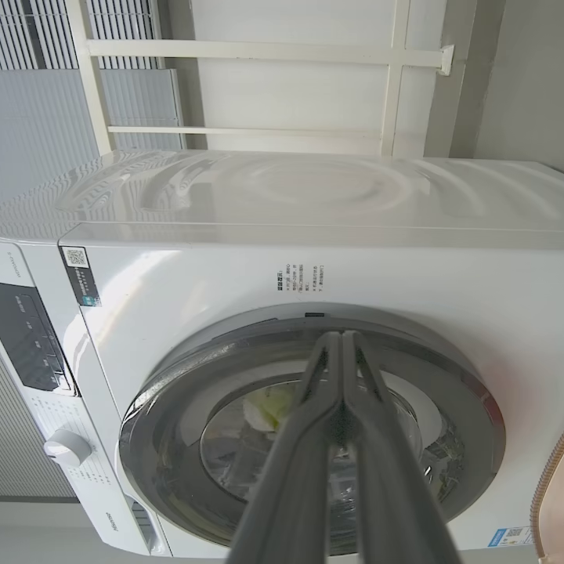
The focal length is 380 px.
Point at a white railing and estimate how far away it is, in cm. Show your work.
Position in the image: (395, 56)
Edge pixels: (81, 77), (400, 77)
Span in the image = 400 - 81 = 319 px
Actual span ≈ 71.7 cm
Distance = focal length × actual span / span in the image = 380 × 71.7 / 319 = 85.4 cm
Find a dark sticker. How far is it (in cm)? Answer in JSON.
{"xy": [74, 253], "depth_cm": 34.6}
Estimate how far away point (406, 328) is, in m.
0.363
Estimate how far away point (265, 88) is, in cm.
94.3
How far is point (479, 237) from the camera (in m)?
0.363
